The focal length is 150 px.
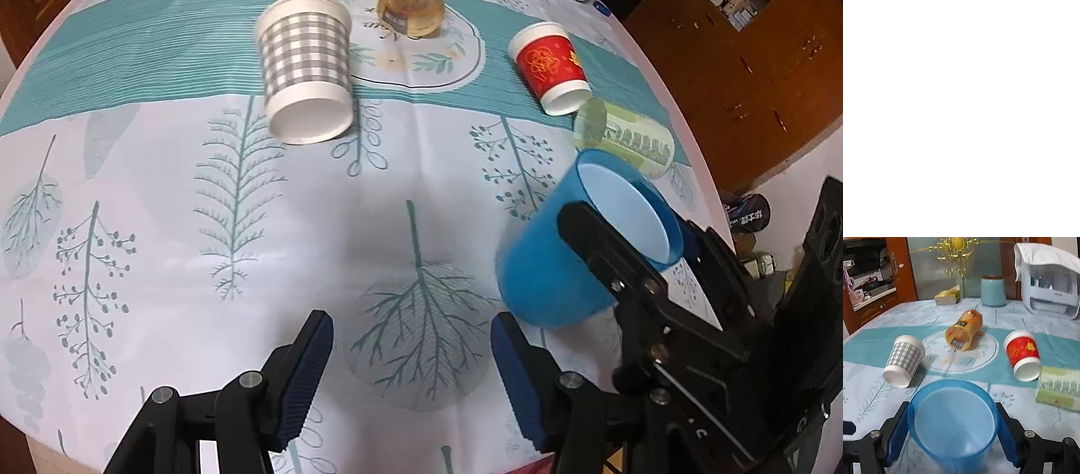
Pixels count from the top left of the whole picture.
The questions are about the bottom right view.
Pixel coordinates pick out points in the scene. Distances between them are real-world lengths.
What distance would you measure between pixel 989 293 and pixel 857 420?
25.67 inches

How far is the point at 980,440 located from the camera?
94mm

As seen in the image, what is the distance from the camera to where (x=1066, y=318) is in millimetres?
527

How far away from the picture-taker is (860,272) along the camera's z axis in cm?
156.4

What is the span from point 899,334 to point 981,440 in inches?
18.52

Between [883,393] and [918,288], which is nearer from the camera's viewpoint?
[883,393]

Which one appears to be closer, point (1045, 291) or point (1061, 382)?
point (1061, 382)

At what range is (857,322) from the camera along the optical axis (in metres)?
1.23

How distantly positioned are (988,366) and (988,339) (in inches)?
4.56

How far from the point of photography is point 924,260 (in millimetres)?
750

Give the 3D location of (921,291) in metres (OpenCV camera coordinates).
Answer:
(-0.256, -0.425, 0.875)

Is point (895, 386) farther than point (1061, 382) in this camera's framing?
Yes

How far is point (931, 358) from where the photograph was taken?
348 millimetres

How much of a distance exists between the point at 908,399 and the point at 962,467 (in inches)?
6.12

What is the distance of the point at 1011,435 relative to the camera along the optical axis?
7.8 centimetres

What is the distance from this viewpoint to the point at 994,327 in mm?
463

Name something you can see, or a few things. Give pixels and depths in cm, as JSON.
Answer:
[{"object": "green cup", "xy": [1067, 389], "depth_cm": 17.4}, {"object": "checked cup", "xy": [904, 360], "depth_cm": 26.0}, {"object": "amber cup", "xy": [964, 333], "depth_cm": 34.2}, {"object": "tilted blue cup", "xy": [954, 420], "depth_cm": 11.1}, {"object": "printer", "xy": [1051, 293], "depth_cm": 46.9}, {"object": "red cup", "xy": [1023, 354], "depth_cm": 24.6}]

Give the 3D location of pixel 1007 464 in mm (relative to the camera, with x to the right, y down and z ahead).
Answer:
(64, 139, 146)
